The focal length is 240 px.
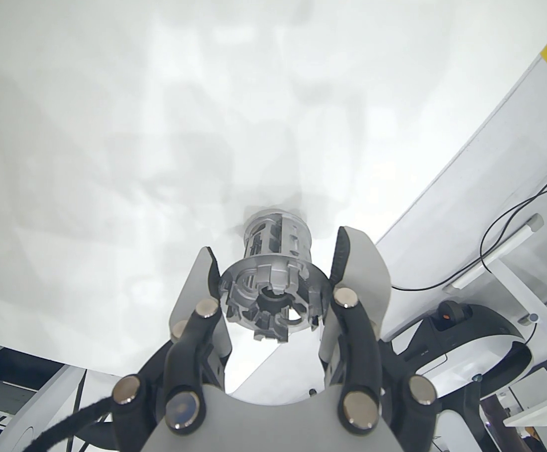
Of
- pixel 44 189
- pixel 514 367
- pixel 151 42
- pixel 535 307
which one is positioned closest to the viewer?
pixel 151 42

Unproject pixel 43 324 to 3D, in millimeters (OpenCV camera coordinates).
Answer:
(-240, 102, 237)

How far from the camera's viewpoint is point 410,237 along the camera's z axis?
90.2cm

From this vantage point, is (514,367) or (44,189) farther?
(514,367)

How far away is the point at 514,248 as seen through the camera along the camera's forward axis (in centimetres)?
91.7

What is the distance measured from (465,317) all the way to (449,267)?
259 mm

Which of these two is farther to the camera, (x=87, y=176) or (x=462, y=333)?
(x=462, y=333)

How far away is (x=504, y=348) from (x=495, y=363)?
0.073 metres

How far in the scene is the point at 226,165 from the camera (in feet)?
0.456

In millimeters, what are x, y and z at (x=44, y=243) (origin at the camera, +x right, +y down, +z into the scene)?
(-173, 14, 176)

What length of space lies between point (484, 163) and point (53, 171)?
3.397ft

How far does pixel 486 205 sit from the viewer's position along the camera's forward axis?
0.831 meters

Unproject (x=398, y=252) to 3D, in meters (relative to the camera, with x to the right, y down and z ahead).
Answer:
(0.494, 0.116, 0.937)

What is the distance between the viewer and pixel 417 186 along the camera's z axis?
0.143 m

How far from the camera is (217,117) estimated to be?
0.124 meters

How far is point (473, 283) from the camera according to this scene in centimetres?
105.4

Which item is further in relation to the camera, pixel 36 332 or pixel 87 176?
pixel 36 332

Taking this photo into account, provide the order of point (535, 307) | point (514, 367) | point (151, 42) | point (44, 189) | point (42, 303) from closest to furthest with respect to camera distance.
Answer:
1. point (151, 42)
2. point (44, 189)
3. point (42, 303)
4. point (535, 307)
5. point (514, 367)

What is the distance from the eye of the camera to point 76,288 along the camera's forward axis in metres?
0.204

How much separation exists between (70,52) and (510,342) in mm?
1455

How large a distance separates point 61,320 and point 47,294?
0.041 metres

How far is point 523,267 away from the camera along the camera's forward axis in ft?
3.351

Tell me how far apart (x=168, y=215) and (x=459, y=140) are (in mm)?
180
